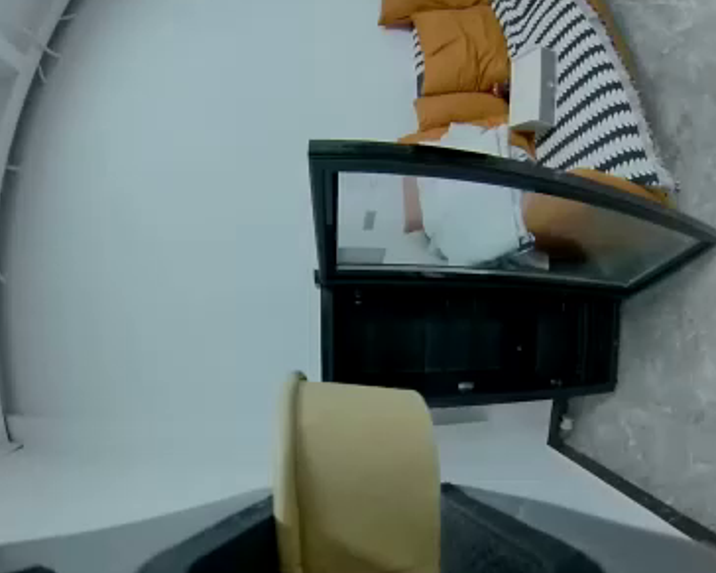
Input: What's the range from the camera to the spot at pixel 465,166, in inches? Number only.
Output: 17.6
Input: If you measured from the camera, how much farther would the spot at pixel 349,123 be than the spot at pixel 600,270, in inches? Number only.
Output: 15.7
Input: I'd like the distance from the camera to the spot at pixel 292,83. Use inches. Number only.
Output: 47.3
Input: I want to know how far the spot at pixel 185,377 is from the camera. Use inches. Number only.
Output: 41.0
